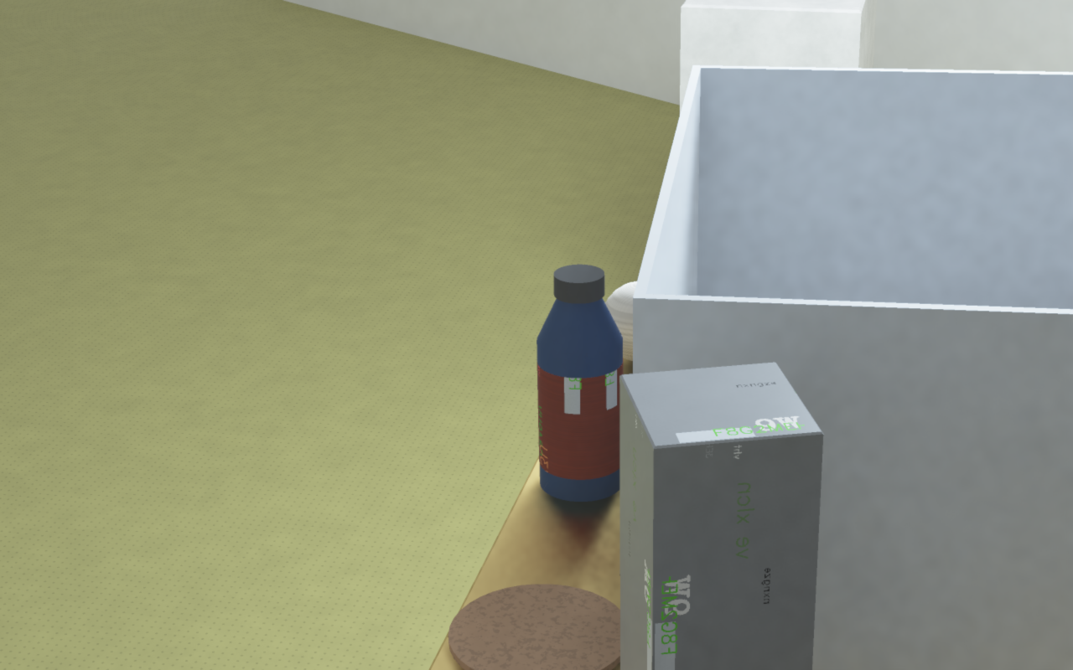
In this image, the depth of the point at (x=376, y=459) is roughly 112.6 inches.
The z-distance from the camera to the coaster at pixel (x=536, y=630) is 37.6 inches.
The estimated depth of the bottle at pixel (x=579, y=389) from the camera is 41.8 inches.
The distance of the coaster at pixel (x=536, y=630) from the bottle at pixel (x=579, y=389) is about 6.5 inches.
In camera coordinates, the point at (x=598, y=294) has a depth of 41.5 inches.
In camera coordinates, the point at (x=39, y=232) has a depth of 152.2 inches.
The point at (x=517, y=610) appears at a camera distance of 38.3 inches.
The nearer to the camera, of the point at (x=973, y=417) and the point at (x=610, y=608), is the point at (x=973, y=417).
